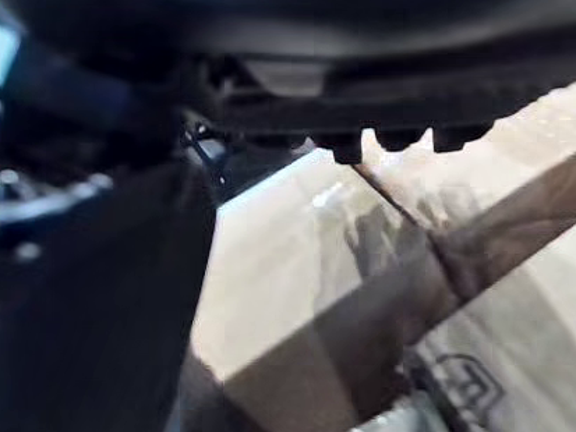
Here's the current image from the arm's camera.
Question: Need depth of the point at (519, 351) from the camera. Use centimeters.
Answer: Approx. 13.6 cm

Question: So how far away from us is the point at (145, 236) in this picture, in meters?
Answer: Approx. 0.055 m

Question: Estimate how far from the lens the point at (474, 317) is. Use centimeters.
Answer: Approx. 15.2 cm

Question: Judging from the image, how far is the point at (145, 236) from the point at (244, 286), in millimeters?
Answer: Approx. 157 mm

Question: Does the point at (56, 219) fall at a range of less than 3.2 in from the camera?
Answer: Yes

